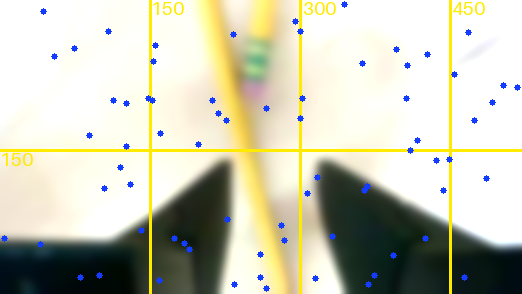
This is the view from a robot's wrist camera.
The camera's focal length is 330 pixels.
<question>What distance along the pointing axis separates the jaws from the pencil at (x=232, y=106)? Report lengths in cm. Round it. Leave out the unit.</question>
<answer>2</answer>
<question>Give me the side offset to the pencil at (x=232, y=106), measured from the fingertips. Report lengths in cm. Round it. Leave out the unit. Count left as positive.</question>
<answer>+1</answer>
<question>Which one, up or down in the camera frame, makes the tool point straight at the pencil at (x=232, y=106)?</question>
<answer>up</answer>
